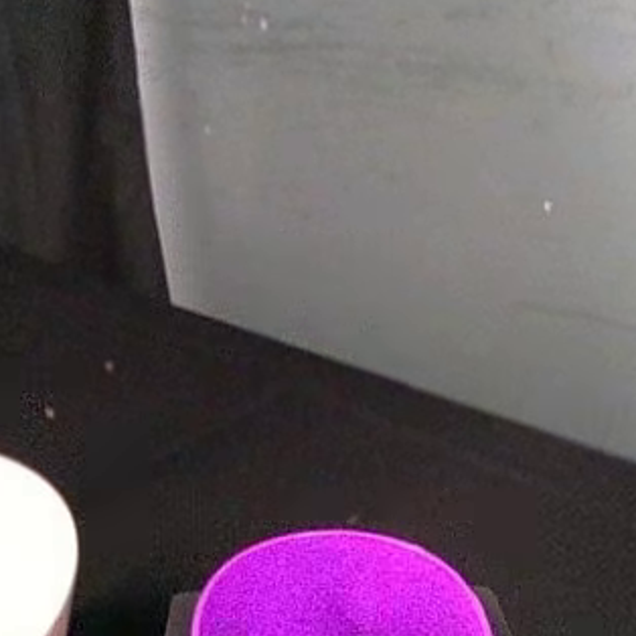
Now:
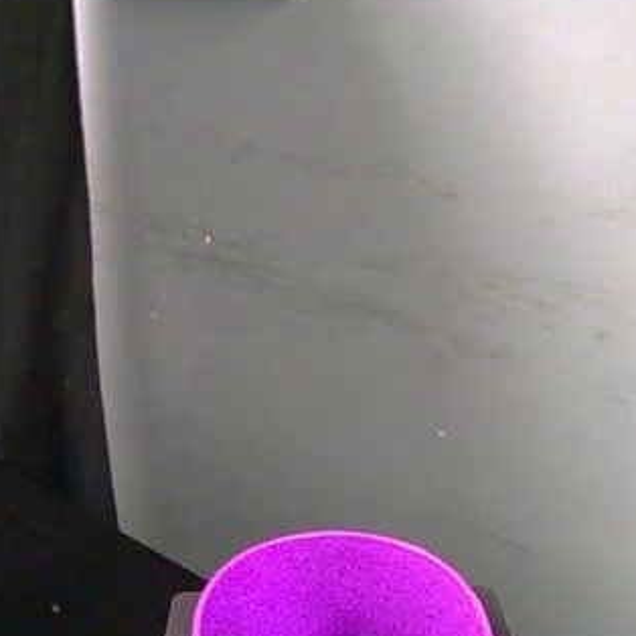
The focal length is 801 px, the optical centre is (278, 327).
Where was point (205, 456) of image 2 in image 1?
[274, 283]
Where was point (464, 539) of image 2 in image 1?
[579, 330]
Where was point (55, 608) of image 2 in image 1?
[109, 366]
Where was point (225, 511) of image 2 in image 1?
[299, 342]
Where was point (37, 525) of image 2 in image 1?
[87, 303]
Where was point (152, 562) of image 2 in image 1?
[220, 326]
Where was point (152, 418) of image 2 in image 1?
[214, 249]
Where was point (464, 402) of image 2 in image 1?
[576, 161]
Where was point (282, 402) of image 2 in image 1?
[358, 202]
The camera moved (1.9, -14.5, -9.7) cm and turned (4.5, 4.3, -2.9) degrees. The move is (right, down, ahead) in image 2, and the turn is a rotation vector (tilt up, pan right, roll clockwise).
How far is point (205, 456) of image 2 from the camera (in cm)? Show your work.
In image 1: (274, 283)
Lens distortion: small
Corrected for the turn = (274, 283) rotated by (-4.5, -4.3, 2.9) degrees = (214, 344)
Shift in y = 344 − 456 = -112 px
Pixels from centre = 344 − 327 = 17 px
Depth = (focal length × move down − pixels from centre × move ahead) / shift = (801 × (-14.5) − 17 × (-9.7)) / (-112) = (-11614.5 − (-164.9)) / (-112) = -11449.6 / (-112) = 102.2 cm
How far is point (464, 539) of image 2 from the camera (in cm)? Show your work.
In image 1: (579, 330)
Lens distortion: small
Corrected for the turn = (579, 330) rotated by (-4.5, -4.3, 2.9) degrees = (511, 406)
Shift in y = 406 − 539 = -133 px
Pixels from centre = 406 − 327 = 79 px
Depth = (focal length × move down − pixels from centre × move ahead) / shift = (801 × (-14.5) − 79 × (-9.7)) / (-133) = (-11614.5 − (-766.3)) / (-133) = -10848.2 / (-133) = 81.6 cm
